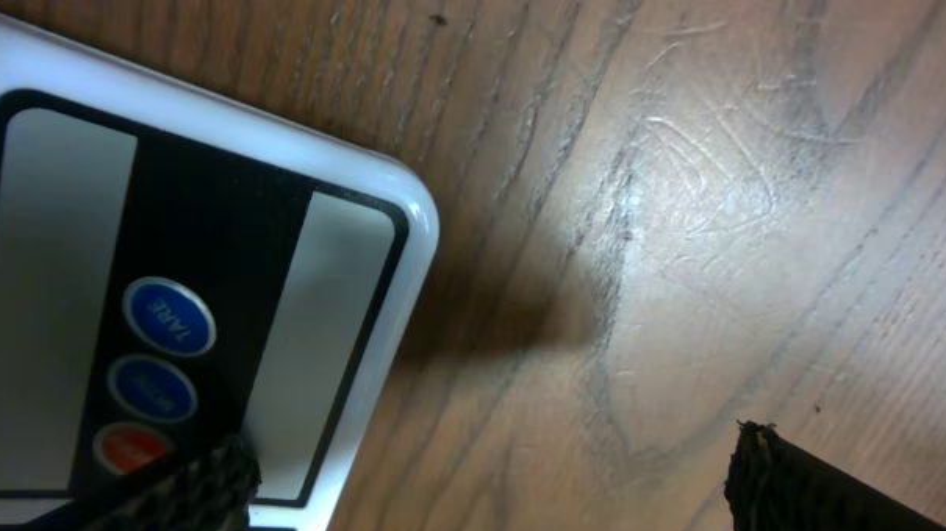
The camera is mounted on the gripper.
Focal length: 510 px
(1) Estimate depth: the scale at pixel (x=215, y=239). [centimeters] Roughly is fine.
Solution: About 8 centimeters
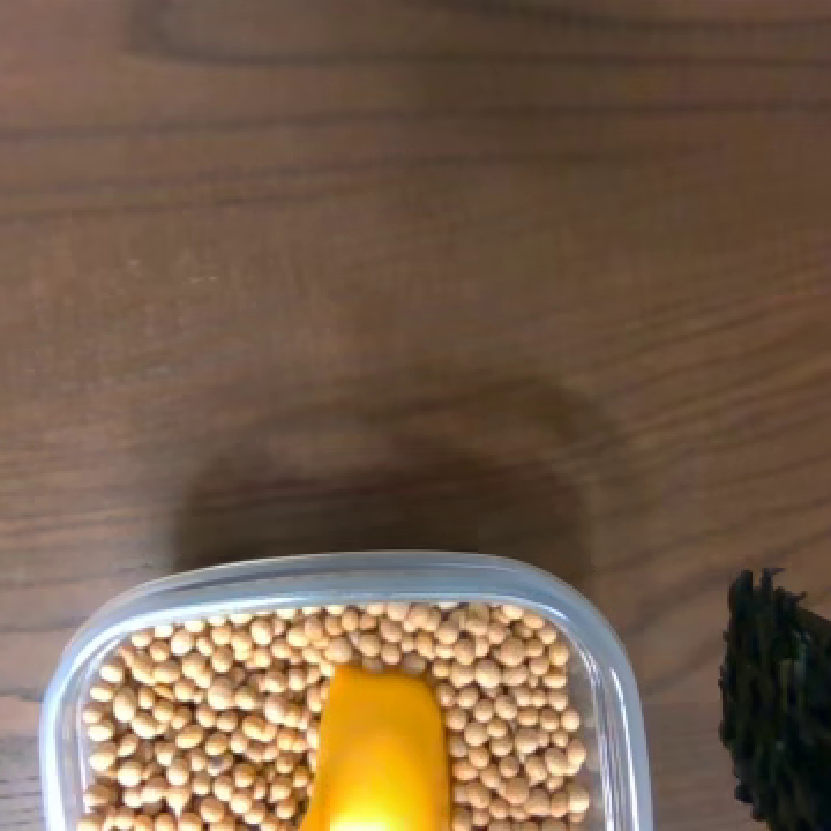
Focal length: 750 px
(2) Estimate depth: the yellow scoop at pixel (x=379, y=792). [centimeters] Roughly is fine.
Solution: About 19 centimeters
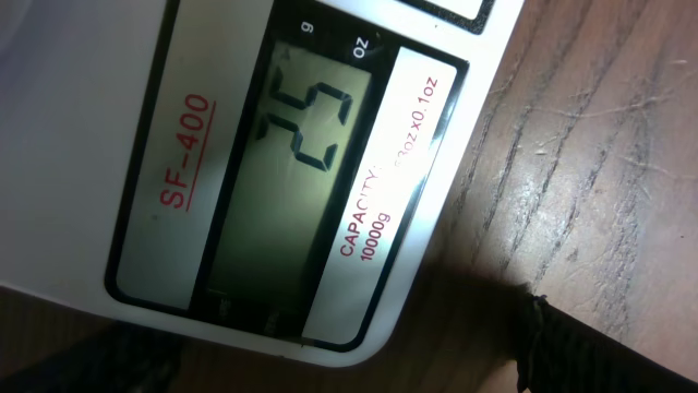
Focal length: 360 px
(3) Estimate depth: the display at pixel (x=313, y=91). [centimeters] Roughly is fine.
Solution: About 7 centimeters
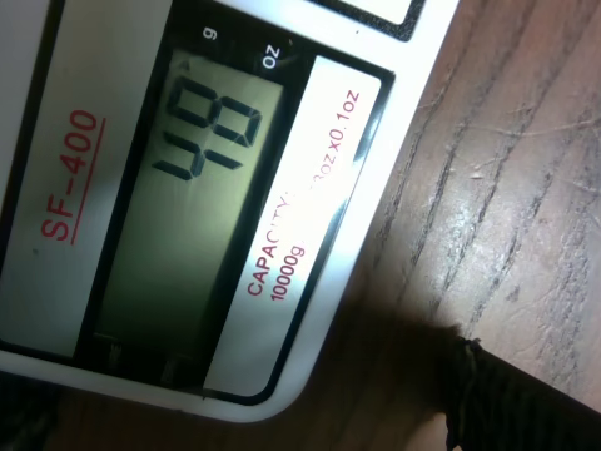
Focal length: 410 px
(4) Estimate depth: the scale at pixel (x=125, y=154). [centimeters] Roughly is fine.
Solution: About 7 centimeters
